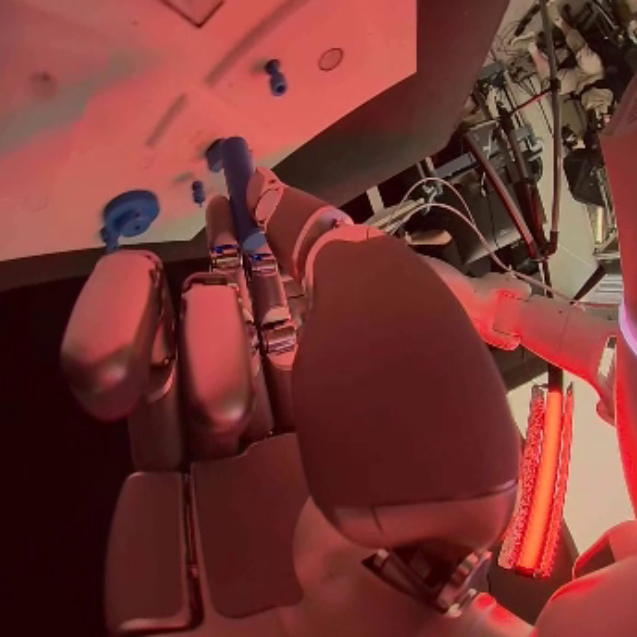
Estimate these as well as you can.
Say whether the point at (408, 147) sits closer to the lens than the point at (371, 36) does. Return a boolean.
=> false
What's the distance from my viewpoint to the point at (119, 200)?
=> The point at (119, 200) sits about 185 millimetres away.
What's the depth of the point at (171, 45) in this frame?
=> Around 94 millimetres.
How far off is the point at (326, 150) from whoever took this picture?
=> Depth: 335 millimetres.
